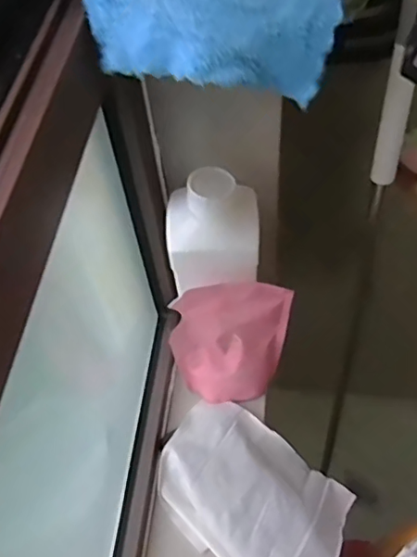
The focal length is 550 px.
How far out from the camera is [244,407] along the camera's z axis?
22.86 inches

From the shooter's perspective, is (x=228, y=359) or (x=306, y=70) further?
(x=228, y=359)

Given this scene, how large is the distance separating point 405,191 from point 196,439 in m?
0.387

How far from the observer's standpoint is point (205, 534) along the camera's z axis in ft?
1.655

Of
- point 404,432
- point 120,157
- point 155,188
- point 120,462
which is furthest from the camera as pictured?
point 404,432

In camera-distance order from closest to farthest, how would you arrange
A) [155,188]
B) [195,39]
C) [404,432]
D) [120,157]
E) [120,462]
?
[195,39]
[120,157]
[155,188]
[120,462]
[404,432]

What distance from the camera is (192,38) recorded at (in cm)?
27.9

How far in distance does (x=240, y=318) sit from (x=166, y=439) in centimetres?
16.2

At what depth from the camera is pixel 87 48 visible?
315mm

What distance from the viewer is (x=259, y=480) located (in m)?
0.527

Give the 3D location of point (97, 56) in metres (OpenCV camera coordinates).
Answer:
(-0.062, -0.122, 0.320)

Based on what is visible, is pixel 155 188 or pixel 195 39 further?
pixel 155 188

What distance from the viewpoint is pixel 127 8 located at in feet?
0.953

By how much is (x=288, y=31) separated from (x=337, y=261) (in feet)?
3.387

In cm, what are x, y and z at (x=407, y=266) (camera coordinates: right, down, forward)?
(44.0, -2.4, 122.2)

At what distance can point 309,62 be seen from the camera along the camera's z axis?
302 millimetres

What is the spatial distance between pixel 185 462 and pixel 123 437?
85mm

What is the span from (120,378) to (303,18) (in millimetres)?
413

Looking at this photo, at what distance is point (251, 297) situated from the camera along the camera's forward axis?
1.595 feet

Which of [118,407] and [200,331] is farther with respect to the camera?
[118,407]

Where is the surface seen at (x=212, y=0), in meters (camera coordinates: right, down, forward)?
(0.002, -0.132, 0.276)

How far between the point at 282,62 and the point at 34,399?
1.323 ft

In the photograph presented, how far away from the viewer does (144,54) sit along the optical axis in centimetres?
29.2
